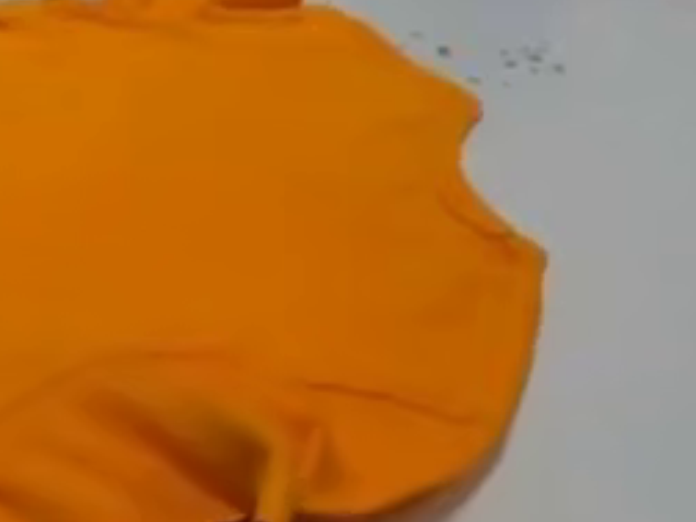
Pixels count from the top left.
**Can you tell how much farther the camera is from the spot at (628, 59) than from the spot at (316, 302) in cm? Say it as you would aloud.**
twenty-six centimetres

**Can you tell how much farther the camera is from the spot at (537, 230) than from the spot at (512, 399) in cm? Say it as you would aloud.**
ten centimetres

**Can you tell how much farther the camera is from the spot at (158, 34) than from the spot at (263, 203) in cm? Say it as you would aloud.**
fourteen centimetres

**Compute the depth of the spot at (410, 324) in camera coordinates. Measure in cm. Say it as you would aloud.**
thirty-five centimetres

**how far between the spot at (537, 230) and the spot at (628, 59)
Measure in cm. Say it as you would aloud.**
twenty-three centimetres

